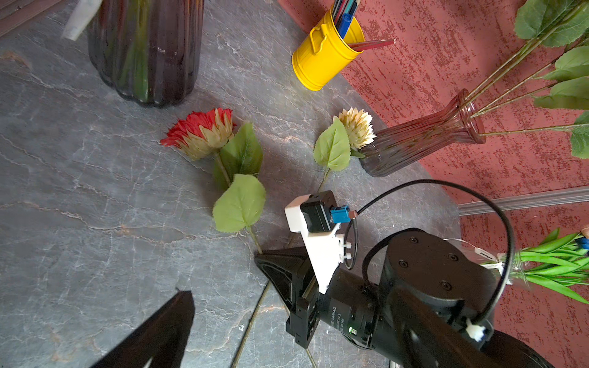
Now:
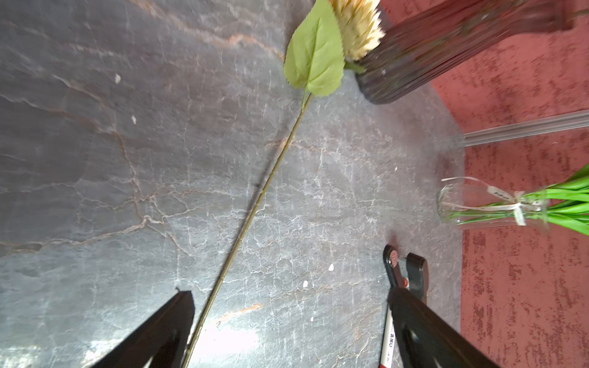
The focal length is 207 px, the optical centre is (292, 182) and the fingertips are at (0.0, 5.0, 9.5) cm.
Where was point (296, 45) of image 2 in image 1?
[321, 141]
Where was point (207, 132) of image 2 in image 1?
[270, 187]
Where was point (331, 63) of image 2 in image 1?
[342, 152]
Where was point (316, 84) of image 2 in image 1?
[333, 163]
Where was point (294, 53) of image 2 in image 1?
[320, 145]
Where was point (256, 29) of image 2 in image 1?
[299, 132]
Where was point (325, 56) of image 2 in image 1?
[338, 148]
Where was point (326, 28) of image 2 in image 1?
[340, 134]
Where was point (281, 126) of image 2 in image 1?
[310, 187]
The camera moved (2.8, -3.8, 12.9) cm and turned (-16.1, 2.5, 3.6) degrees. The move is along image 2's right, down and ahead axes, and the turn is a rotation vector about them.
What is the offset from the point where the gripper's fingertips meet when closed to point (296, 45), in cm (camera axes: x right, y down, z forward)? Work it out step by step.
In image 1: (321, 141)
Lens distortion: small, but non-square pixels can throw off triangulation
Depth ~ 24.5 cm
Right of the camera ~ 0.6 cm
Down from the camera ~ -15.2 cm
From the fingertips = (right, down, depth) - fingertips = (0.6, -15.2, 24.5) - (0.0, 5.0, 9.5) = (0.6, -20.2, 15.0) cm
Between the fingers? no
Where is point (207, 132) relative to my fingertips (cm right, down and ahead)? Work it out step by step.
In image 1: (270, 187)
Lens distortion: small
Corrected for the turn = (270, 187) rotated by (16.1, -2.5, -3.6) degrees = (258, 129)
Shift in x = 258 - 207 = 51 px
Pixels from centre = 258 - 292 = -34 px
Depth = (focal length * move right - pixels from centre * move ahead) / shift = (207 * 2.8 - (-34) * 12.9) / 51 = (579.6 - (-438.6)) / 51 = 1018.2 / 51 = 20.0 cm
Right of the camera ~ -8.1 cm
Down from the camera ~ -4.6 cm
From the fingertips = (right, down, depth) - fingertips = (-8.1, -4.6, 20.0) - (0.0, 5.0, 9.5) = (-8.1, -9.6, 10.5) cm
Between the fingers? no
